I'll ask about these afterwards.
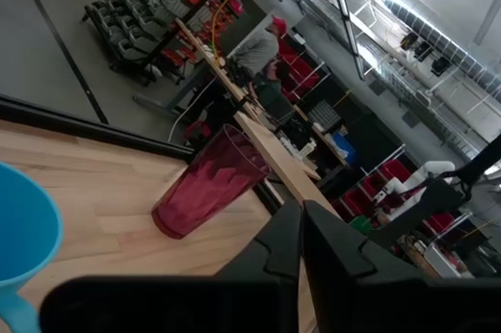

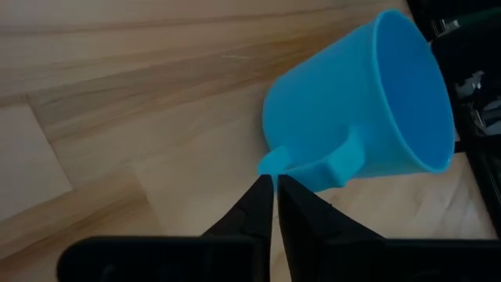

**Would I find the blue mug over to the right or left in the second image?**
right

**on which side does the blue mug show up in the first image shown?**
left

